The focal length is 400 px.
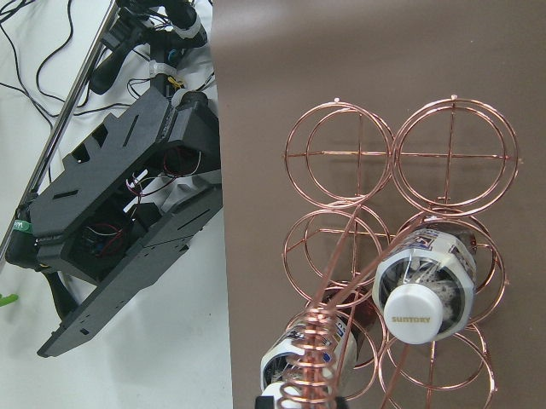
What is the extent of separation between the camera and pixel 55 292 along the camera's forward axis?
0.712 meters

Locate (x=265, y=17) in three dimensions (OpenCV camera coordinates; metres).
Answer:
(-0.009, -0.222, 0.465)

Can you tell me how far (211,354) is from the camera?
63.5 centimetres

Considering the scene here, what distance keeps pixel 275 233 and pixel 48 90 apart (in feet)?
1.781

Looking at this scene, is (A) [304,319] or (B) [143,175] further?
(B) [143,175]

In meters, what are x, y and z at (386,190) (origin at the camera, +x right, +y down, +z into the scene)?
(0.123, -0.018, 0.430)

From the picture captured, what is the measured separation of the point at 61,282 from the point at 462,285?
27.25 inches

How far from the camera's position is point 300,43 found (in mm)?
453

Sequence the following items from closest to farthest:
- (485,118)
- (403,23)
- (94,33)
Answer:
(485,118)
(403,23)
(94,33)

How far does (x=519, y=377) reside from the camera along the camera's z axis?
396mm

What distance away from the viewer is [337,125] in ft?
1.458

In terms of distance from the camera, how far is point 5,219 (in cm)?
76.6

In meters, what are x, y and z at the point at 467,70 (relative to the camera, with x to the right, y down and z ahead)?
(0.194, -0.137, 0.395)

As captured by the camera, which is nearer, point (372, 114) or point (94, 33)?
point (372, 114)

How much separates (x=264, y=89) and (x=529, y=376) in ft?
1.360

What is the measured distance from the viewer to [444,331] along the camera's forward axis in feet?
0.847

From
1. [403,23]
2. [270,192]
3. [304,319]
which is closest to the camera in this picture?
[304,319]

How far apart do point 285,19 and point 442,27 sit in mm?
170

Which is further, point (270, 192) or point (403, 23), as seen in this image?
point (270, 192)

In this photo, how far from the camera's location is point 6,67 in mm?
760

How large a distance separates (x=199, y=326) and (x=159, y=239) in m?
0.204

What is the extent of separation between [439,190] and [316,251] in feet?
0.492

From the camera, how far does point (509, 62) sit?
0.382 metres
